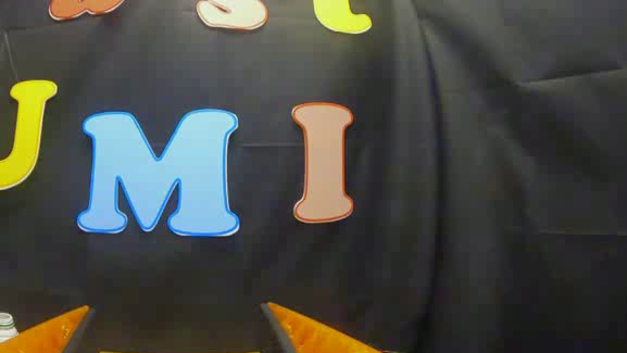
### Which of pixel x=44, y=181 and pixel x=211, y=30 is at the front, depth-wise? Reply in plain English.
Pixel x=44, y=181 and pixel x=211, y=30 differ in depth, and the closer of them is pixel x=44, y=181.

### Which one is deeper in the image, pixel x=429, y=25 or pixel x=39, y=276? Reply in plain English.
Of pixel x=39, y=276 and pixel x=429, y=25, the one farther from the camera is pixel x=429, y=25.

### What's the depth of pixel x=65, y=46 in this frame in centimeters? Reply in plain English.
Relative to the camera, pixel x=65, y=46 sits at a depth of 60.8 cm.

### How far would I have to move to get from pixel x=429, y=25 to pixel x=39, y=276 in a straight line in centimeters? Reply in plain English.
The estimated distance from pixel x=39, y=276 to pixel x=429, y=25 is 121.2 cm.

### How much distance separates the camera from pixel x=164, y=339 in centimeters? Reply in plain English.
The range from the camera to pixel x=164, y=339 is 66.7 cm.

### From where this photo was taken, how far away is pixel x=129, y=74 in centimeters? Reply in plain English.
The image puts pixel x=129, y=74 at a depth of 65.8 cm.

